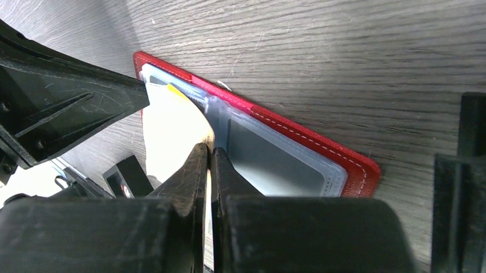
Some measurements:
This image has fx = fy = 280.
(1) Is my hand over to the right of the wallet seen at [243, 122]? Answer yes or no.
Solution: No.
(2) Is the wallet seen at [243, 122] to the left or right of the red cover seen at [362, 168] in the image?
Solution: Left.
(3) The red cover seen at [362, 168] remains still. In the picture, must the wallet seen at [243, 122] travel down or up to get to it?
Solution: Down.
